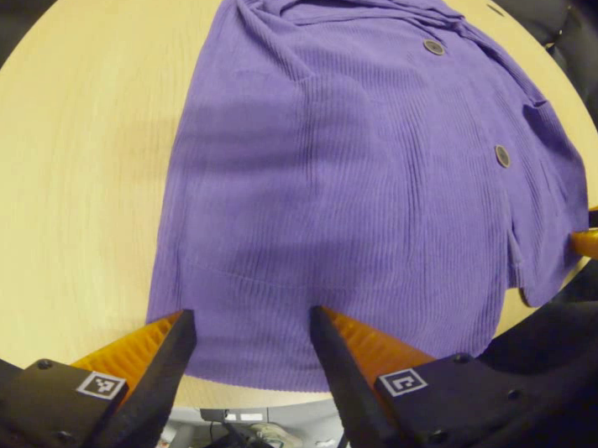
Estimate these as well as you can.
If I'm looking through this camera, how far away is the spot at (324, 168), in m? 0.160 m
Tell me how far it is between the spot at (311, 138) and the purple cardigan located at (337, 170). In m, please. 0.028 m
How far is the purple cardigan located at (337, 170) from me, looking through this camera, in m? 0.160 m
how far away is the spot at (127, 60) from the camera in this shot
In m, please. 0.153 m
